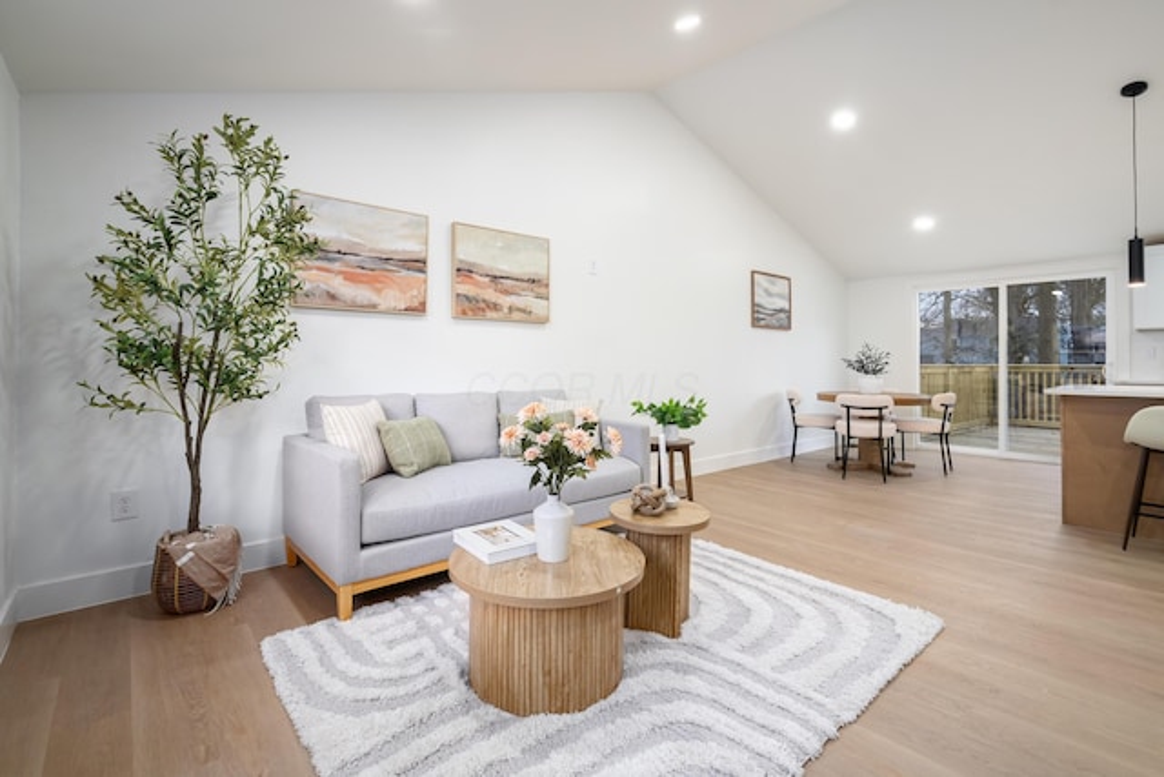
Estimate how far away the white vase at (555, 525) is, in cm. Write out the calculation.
Edges: (552, 494), (552, 563)
Actual size ≈ 23.0 cm
Apparent size = 563 − 494 = 69 px
Focal length ≈ 550 px
Depth = focal length × actual size ÷ apparent size = 550 × 23.0 ÷ 69 = 183.3 cm
